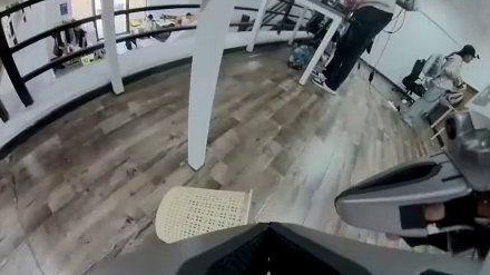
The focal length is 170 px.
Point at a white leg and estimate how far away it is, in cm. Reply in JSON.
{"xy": [207, 72], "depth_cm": 38.5}
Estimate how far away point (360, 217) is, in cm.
11.5
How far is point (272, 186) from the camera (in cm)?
78.3
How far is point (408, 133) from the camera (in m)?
2.10
